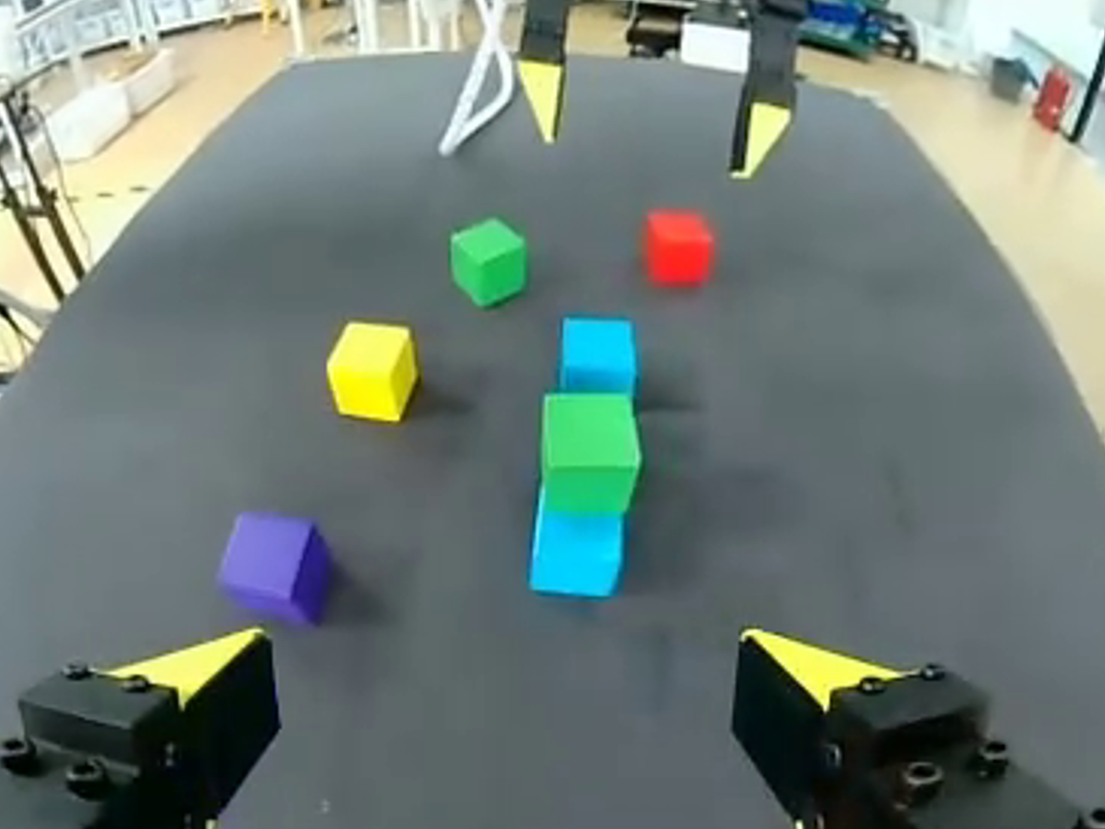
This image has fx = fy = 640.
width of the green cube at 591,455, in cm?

Approx. 3.1 cm

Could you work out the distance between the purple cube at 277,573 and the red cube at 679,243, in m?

Approx. 0.257 m

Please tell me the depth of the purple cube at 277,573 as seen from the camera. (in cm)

Approx. 20.3 cm

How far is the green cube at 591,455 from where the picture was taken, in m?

Approx. 0.201 m

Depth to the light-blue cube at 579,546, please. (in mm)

Approx. 213 mm

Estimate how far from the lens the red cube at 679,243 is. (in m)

Approx. 0.331 m

